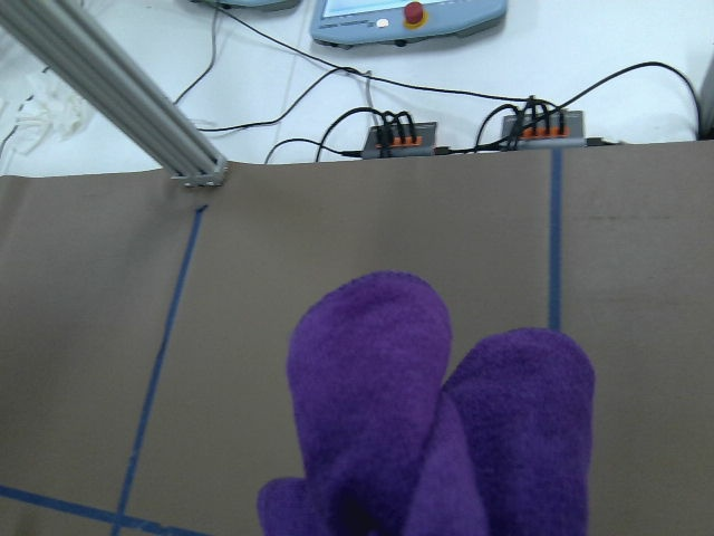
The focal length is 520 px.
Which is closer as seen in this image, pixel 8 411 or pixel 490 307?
pixel 490 307

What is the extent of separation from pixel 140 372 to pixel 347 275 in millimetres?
251

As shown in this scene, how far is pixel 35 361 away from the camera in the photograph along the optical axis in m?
0.610

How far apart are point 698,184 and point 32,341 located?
732mm

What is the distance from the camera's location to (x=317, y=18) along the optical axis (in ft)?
2.638

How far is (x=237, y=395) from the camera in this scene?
0.511m

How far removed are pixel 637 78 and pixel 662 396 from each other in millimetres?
406

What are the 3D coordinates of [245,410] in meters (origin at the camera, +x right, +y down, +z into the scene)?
(-0.109, 0.140, 0.501)

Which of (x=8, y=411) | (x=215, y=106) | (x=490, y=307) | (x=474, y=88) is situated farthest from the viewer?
(x=215, y=106)

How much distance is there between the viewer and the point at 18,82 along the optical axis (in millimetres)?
1048

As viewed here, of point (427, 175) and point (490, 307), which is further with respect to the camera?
point (427, 175)

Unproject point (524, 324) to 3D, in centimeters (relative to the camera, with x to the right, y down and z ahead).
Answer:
(14.5, 5.0, 44.9)

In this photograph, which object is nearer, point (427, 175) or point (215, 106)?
point (427, 175)

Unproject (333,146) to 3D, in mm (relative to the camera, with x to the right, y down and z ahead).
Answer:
(-36, -171, 738)

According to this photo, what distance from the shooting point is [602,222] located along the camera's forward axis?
463 mm

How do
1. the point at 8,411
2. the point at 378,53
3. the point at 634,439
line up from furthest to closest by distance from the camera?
the point at 378,53, the point at 8,411, the point at 634,439

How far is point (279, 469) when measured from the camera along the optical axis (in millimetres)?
468

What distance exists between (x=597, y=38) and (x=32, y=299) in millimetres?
790

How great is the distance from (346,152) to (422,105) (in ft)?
0.402

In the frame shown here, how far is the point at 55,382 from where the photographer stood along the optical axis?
58.9cm

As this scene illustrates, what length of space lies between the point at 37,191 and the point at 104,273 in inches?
8.25

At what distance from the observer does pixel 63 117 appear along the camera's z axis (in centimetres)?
94.8

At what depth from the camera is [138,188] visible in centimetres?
66.7
